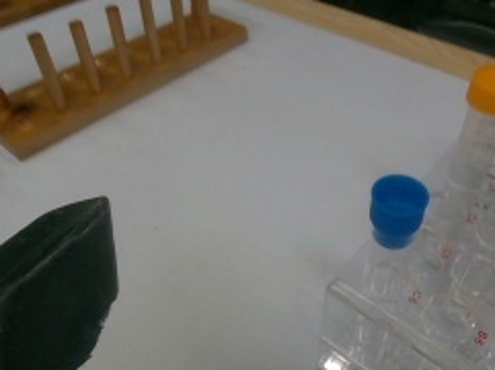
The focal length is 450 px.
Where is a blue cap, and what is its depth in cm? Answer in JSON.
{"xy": [401, 196], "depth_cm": 12.9}
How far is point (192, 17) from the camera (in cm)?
43.1
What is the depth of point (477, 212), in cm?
18.9
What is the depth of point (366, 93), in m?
0.381
